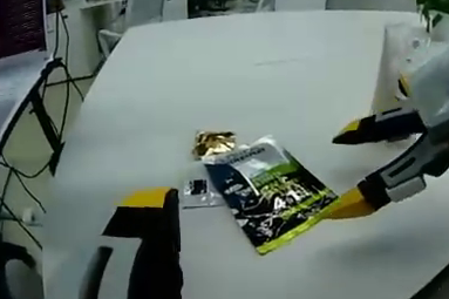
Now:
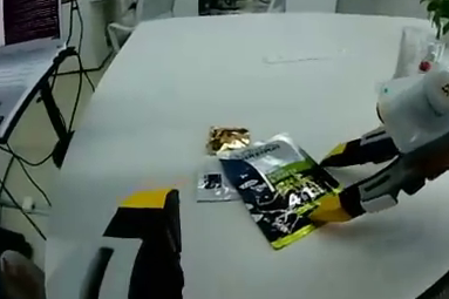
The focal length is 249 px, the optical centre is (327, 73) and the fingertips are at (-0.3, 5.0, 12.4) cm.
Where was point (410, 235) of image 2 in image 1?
[405, 234]
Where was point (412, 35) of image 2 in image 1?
[394, 33]
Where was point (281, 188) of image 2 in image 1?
[266, 191]
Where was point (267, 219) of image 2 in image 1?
[253, 224]
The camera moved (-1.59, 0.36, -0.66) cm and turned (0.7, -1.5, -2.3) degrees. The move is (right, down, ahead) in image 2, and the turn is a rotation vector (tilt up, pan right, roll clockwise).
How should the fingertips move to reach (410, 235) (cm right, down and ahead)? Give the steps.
In image 1: (405, 234)
Lens distortion: too large to triangulate
Depth ≈ 23.2 cm
Right of the camera ≈ 9.7 cm
Down from the camera ≈ 18.7 cm
Offset = (right, down, depth) - fingertips = (9.7, 18.7, 23.2) - (-0.3, 5.0, 12.4) = (10.0, 13.7, 10.8) cm
Is that point where the fingertips would close? no
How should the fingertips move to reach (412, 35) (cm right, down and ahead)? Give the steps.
In image 1: (394, 33)
Lens distortion: small
Without the rotation = (394, 33) rotated by (-0.7, 1.5, 2.3) degrees = (402, 39)
Shift in x = 402 - 412 = -10 px
Pixels from centre = 402 - 327 = 75 px
Depth = (focal length * move right - pixels from centre * move ahead) / shift = (249 * (-1.59) - 75 * (-0.66)) / (-10) = (-395.91 - (-49.5)) / (-10) = -346.41 / (-10) = 34.6 cm
Right of the camera ≈ 12.4 cm
Down from the camera ≈ -5.6 cm
Offset = (right, down, depth) - fingertips = (12.4, -5.6, 34.6) - (-0.3, 5.0, 12.4) = (12.7, -10.6, 22.2) cm
Is that point where the fingertips would close? no
